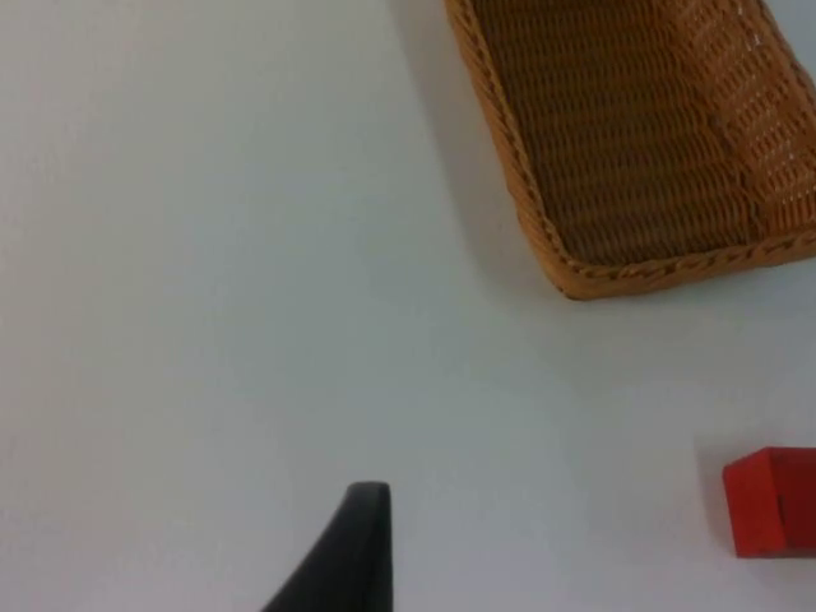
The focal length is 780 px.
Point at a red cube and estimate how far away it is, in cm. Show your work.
Position in the image: (772, 500)
Opposite edges: (768, 448), (768, 556)
Apparent size = 556 - 448 = 108 px
Actual size ≈ 5.2 cm
Depth = focal length · actual size / apparent size = 780 · 5.2 / 108 = 37.6 cm
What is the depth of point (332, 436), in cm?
41.3
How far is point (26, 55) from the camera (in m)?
0.489
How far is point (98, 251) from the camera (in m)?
0.441
